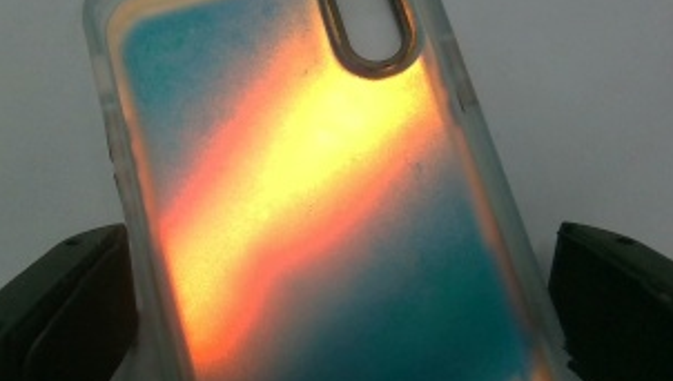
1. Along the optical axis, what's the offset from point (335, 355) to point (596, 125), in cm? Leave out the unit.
2.3
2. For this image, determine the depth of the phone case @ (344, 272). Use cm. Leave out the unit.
9.9
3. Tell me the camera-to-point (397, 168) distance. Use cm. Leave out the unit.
10.5
